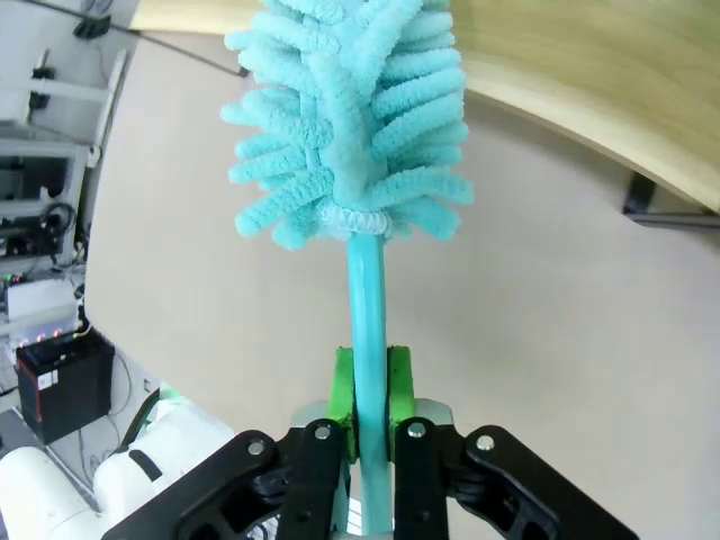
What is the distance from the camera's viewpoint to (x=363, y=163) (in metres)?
0.096

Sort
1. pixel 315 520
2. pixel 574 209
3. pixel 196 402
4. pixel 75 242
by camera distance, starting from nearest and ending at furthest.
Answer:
pixel 315 520, pixel 574 209, pixel 196 402, pixel 75 242

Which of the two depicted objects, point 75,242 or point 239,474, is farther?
point 75,242

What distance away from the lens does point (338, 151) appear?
9.4 centimetres

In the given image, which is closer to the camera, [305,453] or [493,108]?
[305,453]

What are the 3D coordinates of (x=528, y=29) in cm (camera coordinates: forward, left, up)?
(15.8, -8.0, 11.9)

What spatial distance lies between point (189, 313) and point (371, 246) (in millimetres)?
411

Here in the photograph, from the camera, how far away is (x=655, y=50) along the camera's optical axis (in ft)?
0.454

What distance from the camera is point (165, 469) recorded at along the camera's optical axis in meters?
0.502

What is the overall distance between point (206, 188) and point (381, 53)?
377mm

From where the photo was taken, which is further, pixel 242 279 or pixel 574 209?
pixel 242 279

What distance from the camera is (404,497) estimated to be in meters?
0.081

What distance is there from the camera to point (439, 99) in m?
0.098

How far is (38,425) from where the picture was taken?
57.42 inches

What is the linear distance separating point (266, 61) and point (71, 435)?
3.046 m

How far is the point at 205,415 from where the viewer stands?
0.626 meters

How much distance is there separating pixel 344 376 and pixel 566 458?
0.336 metres

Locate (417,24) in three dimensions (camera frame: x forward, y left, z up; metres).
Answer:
(0.096, -0.016, 0.069)

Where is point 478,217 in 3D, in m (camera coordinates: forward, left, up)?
(0.337, -0.101, 0.052)

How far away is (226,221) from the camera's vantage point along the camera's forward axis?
419 millimetres

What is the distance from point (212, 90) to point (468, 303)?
0.351 m

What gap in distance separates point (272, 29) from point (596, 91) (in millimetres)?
147

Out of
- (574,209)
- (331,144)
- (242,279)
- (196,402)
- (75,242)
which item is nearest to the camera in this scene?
(331,144)
